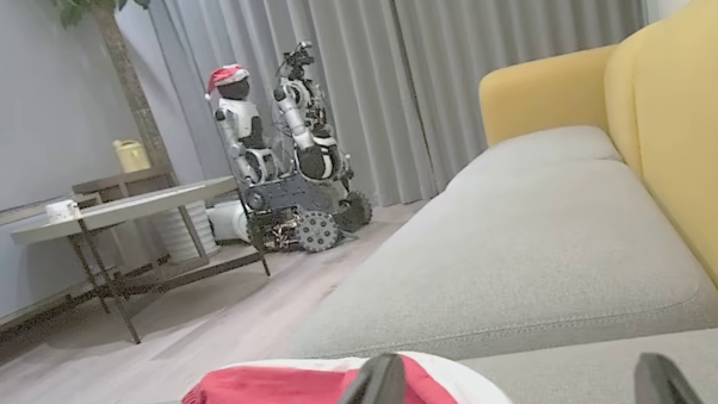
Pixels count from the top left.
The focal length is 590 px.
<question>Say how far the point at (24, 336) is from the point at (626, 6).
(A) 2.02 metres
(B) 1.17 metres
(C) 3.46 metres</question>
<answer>C</answer>
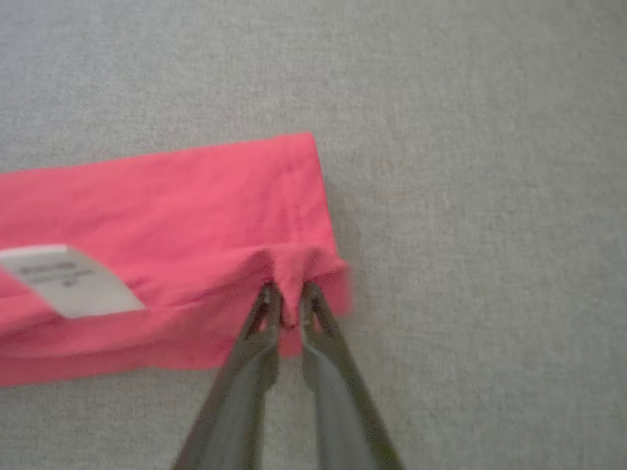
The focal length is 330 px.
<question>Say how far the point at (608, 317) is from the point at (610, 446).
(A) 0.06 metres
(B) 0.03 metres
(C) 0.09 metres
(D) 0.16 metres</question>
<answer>A</answer>
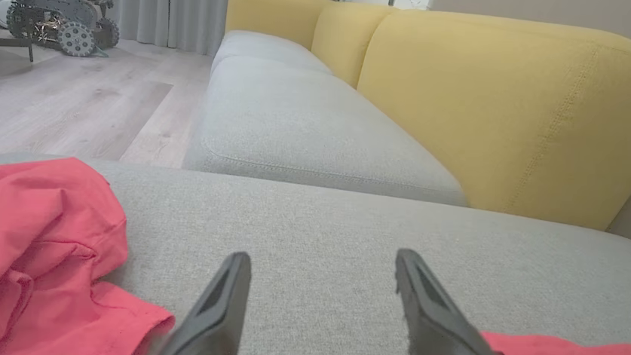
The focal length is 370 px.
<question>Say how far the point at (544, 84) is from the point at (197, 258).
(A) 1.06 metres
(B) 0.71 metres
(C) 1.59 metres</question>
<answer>B</answer>
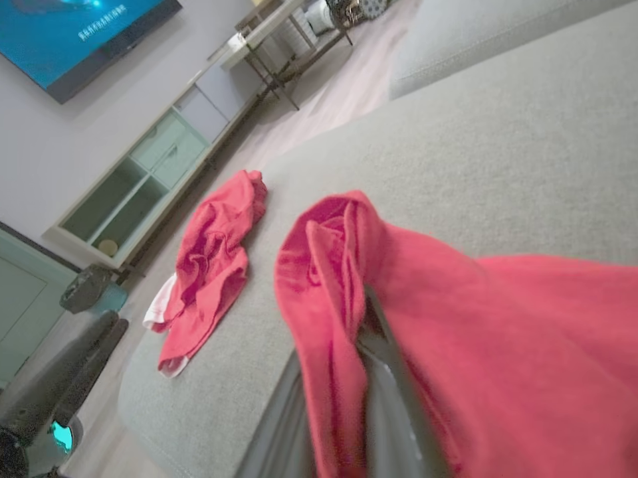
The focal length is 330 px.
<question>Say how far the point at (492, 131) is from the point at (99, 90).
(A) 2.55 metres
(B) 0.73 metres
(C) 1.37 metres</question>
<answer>A</answer>
